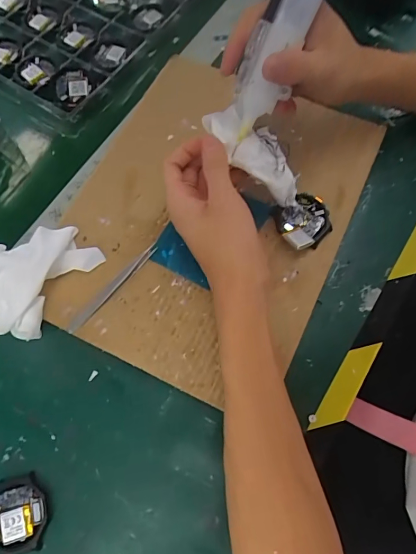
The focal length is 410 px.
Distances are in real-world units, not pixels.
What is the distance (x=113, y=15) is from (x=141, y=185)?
246 millimetres

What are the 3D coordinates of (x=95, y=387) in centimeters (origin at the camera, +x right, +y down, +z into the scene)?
(-9.7, 9.5, 35.0)

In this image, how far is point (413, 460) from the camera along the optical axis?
43.6 cm

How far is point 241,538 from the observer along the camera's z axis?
25.5 cm

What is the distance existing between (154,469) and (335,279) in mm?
227

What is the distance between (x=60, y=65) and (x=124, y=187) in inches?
7.21

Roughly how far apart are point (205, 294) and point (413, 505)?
0.31m

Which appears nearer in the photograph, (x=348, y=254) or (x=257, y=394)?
(x=257, y=394)

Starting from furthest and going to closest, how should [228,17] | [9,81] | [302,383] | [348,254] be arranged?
[228,17] → [9,81] → [348,254] → [302,383]

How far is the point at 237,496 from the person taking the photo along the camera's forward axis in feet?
0.88

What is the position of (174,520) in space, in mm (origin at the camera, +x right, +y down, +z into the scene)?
(-25, 188, 313)

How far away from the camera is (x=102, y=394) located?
347 mm

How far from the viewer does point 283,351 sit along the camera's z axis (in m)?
0.35

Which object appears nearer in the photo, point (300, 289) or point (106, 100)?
point (300, 289)

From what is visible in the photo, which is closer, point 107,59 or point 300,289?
point 300,289

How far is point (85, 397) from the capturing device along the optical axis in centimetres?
34.7

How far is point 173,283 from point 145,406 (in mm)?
109

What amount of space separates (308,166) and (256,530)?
0.32 m

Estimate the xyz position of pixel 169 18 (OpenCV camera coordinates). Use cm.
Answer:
(-4.7, -30.9, 48.7)

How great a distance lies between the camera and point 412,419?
0.46m

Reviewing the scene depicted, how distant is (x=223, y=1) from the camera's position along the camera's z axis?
507 mm

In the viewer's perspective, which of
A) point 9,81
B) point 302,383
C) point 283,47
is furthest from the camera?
point 9,81

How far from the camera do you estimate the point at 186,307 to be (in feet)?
1.19
